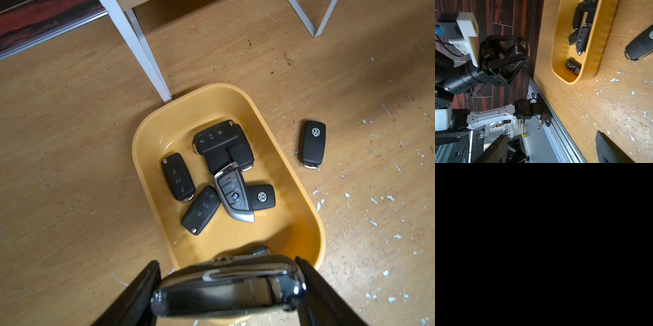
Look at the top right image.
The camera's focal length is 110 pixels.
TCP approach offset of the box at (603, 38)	191 mm
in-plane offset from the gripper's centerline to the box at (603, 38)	right 120 mm, up 56 mm
